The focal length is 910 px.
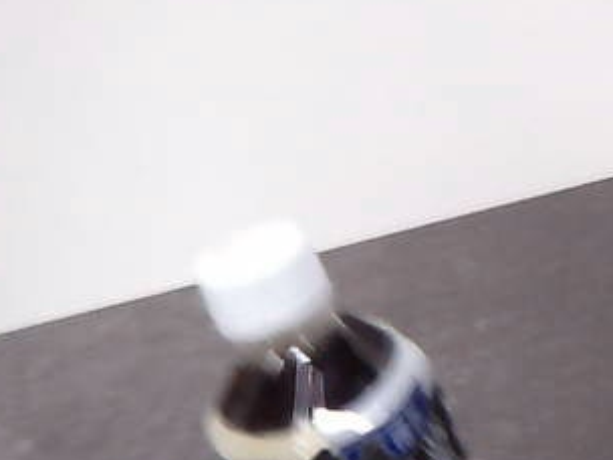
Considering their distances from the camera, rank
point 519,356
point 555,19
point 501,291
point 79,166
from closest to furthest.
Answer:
point 519,356 < point 501,291 < point 555,19 < point 79,166

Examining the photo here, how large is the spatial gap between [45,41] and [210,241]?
0.219m

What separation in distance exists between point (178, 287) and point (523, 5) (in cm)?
40.0

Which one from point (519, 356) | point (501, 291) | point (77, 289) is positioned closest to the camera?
point (519, 356)

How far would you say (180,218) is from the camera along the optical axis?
0.828m

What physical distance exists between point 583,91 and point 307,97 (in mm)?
221

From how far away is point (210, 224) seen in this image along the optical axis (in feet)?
2.705

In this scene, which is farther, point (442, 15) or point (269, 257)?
point (442, 15)

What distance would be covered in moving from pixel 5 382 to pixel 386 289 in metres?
0.348

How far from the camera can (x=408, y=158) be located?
75.7cm

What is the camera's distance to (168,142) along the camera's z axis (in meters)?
0.799

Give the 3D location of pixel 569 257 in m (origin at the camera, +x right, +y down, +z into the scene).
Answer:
(0.182, 0.019, 0.621)

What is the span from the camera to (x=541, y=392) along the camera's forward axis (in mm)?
491

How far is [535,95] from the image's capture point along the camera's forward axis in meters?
0.713

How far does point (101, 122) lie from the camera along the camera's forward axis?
0.804 meters

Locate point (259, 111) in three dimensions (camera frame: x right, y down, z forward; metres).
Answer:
(-0.040, -0.099, 0.770)

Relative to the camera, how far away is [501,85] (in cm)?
71.6

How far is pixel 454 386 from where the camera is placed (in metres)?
0.527

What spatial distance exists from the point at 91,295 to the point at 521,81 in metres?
0.450

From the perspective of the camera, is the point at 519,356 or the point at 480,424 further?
the point at 519,356

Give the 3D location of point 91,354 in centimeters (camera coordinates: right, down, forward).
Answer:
(-18.3, 10.6, 78.0)

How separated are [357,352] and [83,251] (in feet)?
2.197

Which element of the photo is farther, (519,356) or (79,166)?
(79,166)
